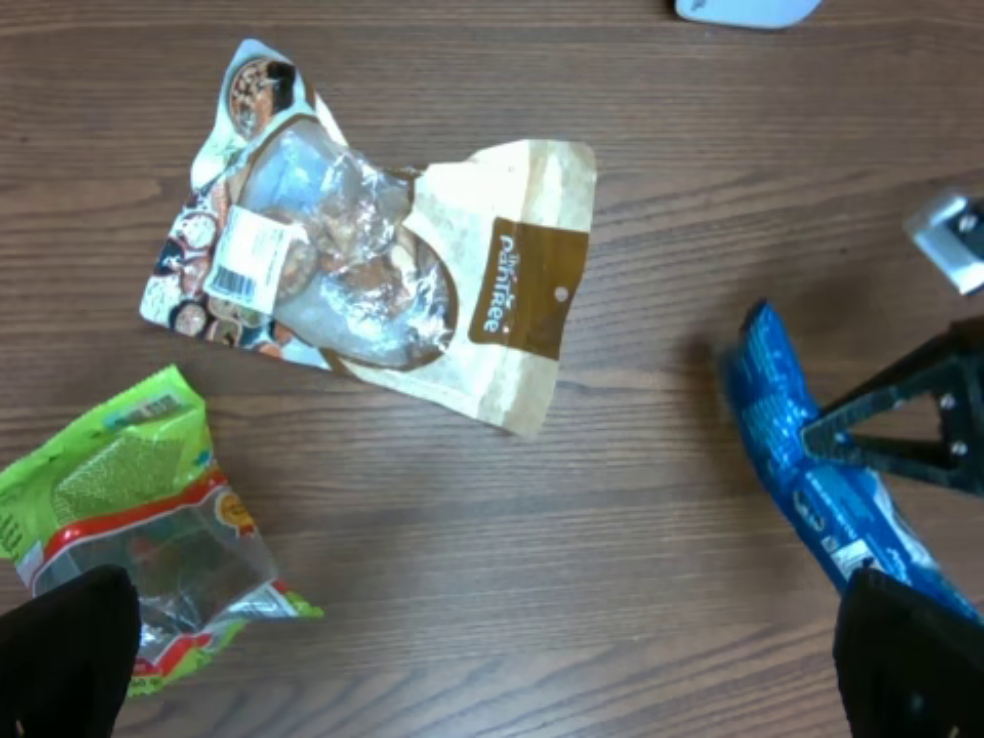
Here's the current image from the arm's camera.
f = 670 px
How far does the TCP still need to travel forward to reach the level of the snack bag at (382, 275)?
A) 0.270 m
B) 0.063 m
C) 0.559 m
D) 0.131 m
A
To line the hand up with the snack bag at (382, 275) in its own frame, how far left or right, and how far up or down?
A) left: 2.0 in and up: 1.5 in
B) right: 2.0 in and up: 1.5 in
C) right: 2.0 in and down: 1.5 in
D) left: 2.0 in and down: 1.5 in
D
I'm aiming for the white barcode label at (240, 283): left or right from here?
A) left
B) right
A
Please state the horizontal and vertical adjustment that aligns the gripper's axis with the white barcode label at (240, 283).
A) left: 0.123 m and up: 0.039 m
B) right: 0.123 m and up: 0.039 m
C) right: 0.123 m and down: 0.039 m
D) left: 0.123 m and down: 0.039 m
D
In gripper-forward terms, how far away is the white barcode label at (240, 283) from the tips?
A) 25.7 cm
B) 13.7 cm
A
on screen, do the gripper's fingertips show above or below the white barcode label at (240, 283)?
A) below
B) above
A
